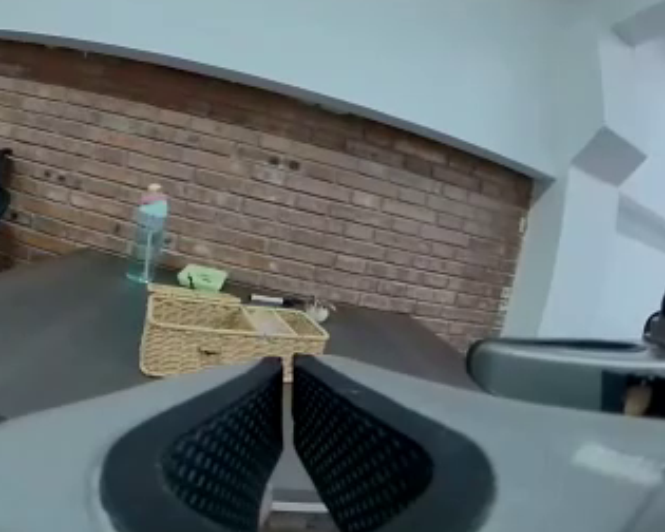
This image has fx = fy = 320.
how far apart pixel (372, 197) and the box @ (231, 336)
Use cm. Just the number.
81.9
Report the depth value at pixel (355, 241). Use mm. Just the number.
1169
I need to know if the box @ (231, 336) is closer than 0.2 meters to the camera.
no
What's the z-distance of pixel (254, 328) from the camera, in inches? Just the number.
21.2
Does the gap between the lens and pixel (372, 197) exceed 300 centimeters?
no
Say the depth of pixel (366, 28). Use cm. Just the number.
89.0
